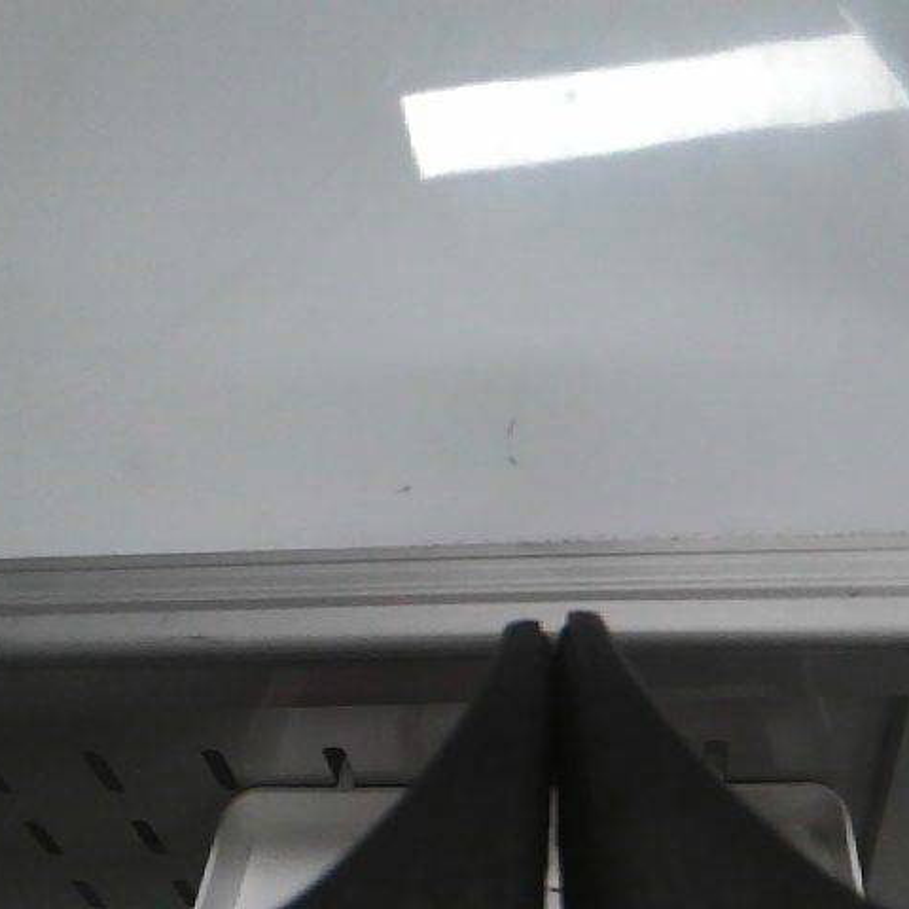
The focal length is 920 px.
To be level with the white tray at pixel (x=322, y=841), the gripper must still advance 0.150 m.
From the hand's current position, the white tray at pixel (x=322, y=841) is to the left.
